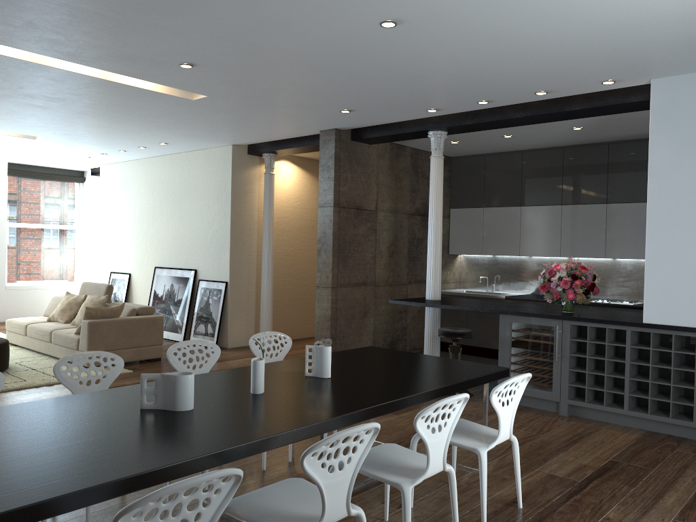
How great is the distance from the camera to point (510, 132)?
7.47m

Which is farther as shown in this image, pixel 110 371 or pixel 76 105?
pixel 76 105

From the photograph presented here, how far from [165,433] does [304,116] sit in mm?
4985

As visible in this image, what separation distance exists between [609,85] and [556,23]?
1.68m

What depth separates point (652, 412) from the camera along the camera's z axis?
17.0 feet

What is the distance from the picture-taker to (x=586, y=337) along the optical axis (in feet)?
18.7

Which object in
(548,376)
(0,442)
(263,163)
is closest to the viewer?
(0,442)

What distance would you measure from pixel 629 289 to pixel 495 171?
249 cm

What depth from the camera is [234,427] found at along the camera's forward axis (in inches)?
100

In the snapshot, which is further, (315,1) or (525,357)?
(525,357)

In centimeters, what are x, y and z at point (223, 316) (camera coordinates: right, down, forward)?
(-185, 82, 894)

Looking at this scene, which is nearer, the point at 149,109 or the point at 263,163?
the point at 149,109

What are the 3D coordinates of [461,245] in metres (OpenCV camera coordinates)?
(1.76, -0.24, 9.34)

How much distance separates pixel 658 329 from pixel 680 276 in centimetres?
49

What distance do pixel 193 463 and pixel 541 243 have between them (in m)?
7.19

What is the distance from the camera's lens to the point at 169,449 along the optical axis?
225 centimetres

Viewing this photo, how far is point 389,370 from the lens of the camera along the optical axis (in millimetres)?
3864

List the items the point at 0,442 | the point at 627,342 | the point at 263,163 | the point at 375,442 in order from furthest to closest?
the point at 263,163 → the point at 627,342 → the point at 375,442 → the point at 0,442

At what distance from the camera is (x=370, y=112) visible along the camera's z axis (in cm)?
655

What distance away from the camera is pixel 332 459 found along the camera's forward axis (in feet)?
7.52

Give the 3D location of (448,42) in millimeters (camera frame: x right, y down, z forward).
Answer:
(722, -1564, 4314)

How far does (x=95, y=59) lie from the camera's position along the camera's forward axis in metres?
4.91

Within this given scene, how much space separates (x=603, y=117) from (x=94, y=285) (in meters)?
6.92
